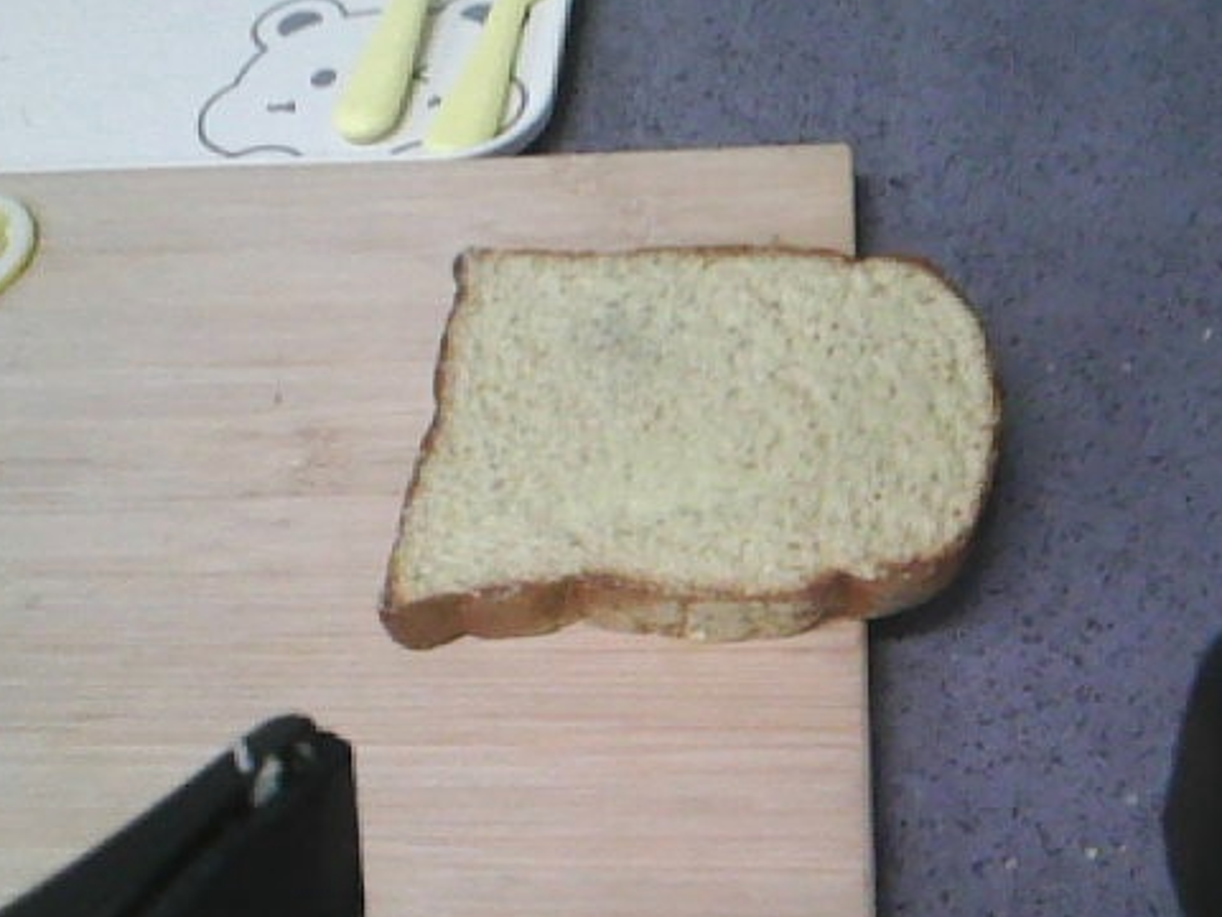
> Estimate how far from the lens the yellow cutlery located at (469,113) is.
423 millimeters
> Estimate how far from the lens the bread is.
304 millimeters
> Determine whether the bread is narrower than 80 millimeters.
no
